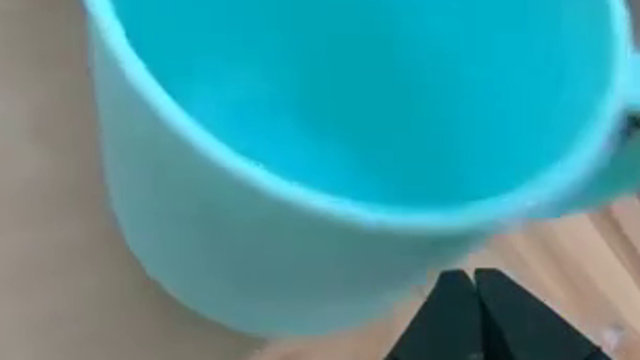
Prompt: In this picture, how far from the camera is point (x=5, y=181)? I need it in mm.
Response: 170 mm

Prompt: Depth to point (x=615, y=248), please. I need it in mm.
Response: 385 mm

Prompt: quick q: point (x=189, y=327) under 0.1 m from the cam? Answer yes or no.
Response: No

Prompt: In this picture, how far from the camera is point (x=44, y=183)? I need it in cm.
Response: 17.2 cm

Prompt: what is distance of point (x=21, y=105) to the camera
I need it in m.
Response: 0.178 m

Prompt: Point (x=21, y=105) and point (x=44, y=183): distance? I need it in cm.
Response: 2.2 cm

